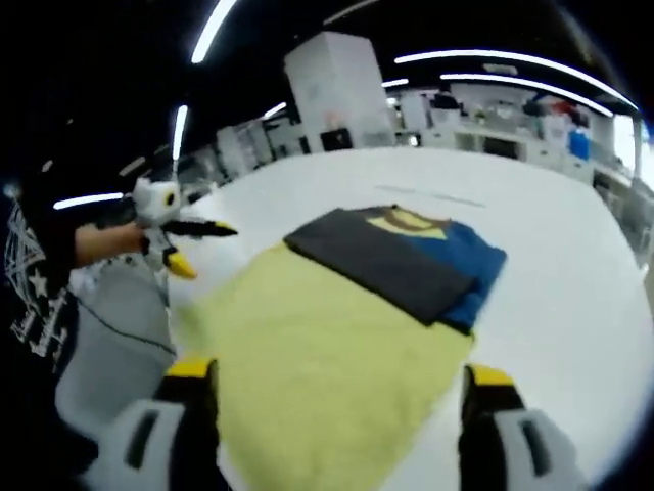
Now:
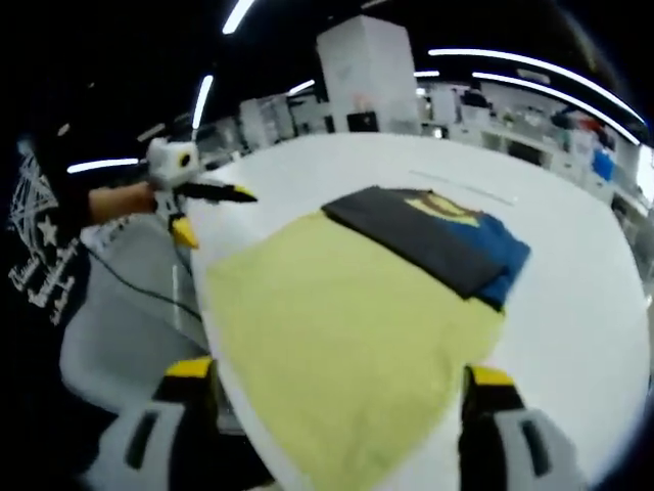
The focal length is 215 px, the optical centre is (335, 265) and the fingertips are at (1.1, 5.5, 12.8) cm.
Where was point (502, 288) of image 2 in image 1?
[471, 307]
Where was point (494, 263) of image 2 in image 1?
[462, 277]
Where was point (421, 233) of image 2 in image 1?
[381, 255]
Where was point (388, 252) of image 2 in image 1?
[347, 281]
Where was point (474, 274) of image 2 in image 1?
[438, 296]
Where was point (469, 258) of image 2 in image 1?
[433, 277]
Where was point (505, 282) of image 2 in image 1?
[476, 299]
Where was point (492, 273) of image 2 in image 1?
[458, 291]
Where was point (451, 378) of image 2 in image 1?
[410, 418]
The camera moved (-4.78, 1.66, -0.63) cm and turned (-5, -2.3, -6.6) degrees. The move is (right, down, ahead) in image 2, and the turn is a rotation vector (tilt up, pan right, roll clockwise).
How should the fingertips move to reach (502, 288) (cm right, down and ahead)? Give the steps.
Match in image 1: (471, 307)
Lens distortion: too large to triangulate
Estimated depth ≈ 18.8 cm
Right of the camera ≈ 18.8 cm
Down from the camera ≈ 2.7 cm
From the fingertips = (right, down, depth) − fingertips = (18.8, 2.7, 18.8) − (1.1, 5.5, 12.8) = (17.7, -2.8, 6.0) cm
If I closed now, would that point be between the fingertips? no
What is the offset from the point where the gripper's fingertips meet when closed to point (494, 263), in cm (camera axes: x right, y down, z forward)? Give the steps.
Match in image 1: (462, 277)
Lens distortion: too large to triangulate
Estimated depth ≈ 21.9 cm
Right of the camera ≈ 20.1 cm
Down from the camera ≈ -0.2 cm
From the fingertips = (right, down, depth) − fingertips = (20.1, -0.2, 21.9) − (1.1, 5.5, 12.8) = (19.0, -5.7, 9.1) cm
If I closed now, would that point be between the fingertips? no
